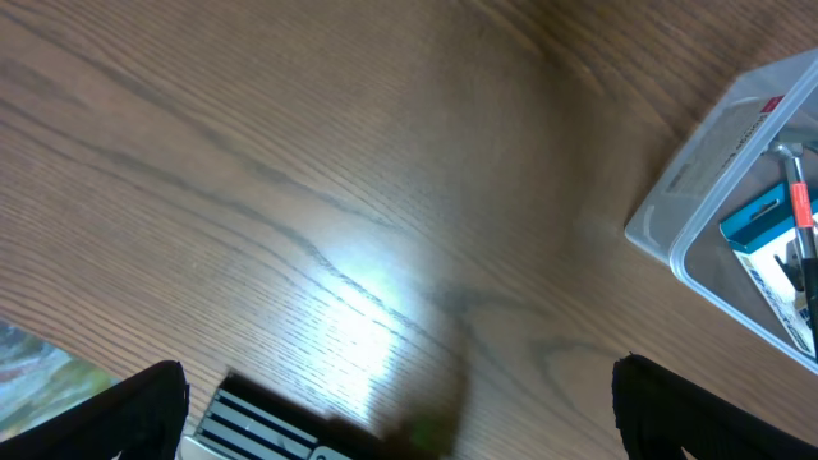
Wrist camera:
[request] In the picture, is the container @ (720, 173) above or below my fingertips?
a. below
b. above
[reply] b
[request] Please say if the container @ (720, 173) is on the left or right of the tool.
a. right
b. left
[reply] a
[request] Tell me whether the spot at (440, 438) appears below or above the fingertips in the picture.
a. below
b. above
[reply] a
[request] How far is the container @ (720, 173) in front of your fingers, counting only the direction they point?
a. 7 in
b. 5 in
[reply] a
